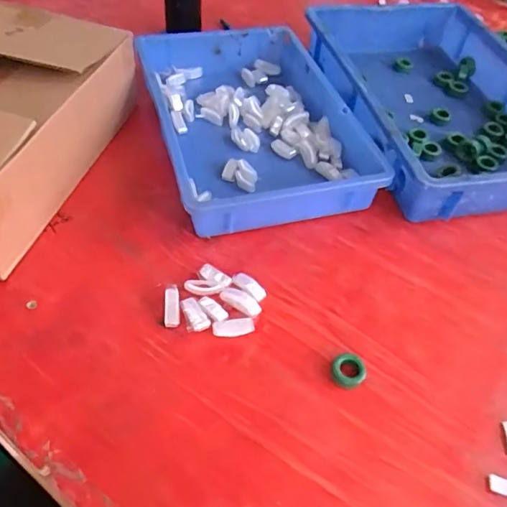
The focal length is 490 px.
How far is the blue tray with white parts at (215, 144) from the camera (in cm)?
65.9
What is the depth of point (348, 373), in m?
0.447
